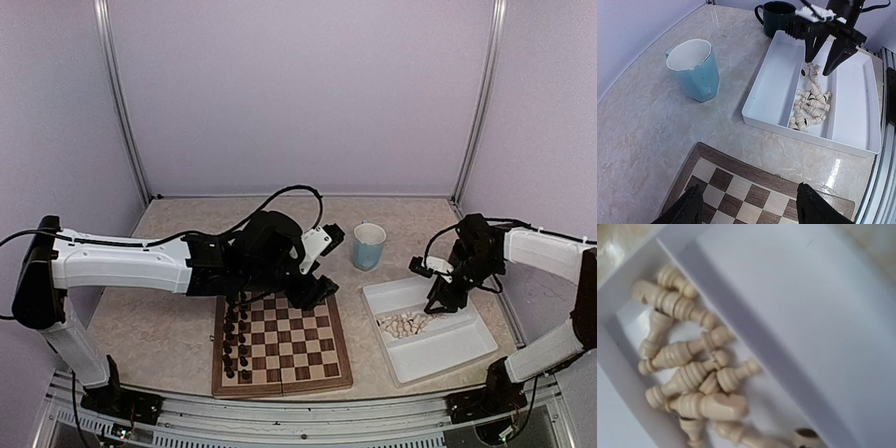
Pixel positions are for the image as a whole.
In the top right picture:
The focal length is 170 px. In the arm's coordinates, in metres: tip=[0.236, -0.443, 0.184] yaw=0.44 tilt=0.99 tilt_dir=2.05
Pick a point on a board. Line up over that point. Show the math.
Board: pixel (737, 186)
Spot straight below the gripper: (754, 197)
Offset right in the picture ≈ -0.025 m
Offset up in the picture ≈ 0.017 m
Picture right, in the arm's axes = (cos(yaw), sin(yaw)) = (cos(0.44), sin(0.44)) = (0.905, 0.426)
Picture up, in the arm's axes = (-sin(yaw), cos(yaw)) = (-0.426, 0.905)
Move = offset right × picture right + offset up × picture up = -0.025 × (0.905, 0.426) + 0.017 × (-0.426, 0.905) = (-0.030, 0.005) m
Goal = tip + move = (0.236, -0.443) + (-0.030, 0.005) = (0.206, -0.438) m
Distance to move = √((-0.030)² + 0.005²) = 0.030 m
Lined up before the move (within 0.02 m)? 0.030 ≥ 0.02, so no
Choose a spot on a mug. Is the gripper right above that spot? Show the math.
Mug: pixel (695, 70)
Spot straight below the gripper: (754, 197)
Offset right in the picture ≈ -0.084 m
Offset up in the picture ≈ 0.177 m
Picture right, in the arm's axes = (cos(yaw), sin(yaw)) = (cos(0.44), sin(0.44)) = (0.905, 0.426)
Picture up, in the arm's axes = (-sin(yaw), cos(yaw)) = (-0.426, 0.905)
Move = offset right × picture right + offset up × picture up = -0.084 × (0.905, 0.426) + 0.177 × (-0.426, 0.905) = (-0.151, 0.124) m
Goal = tip + move = (0.236, -0.443) + (-0.151, 0.124) = (0.085, -0.319) m
Distance to move = √((-0.151)² + 0.124²) = 0.195 m
Lined up (within 0.02 m)? 0.195 ≥ 0.02, so no
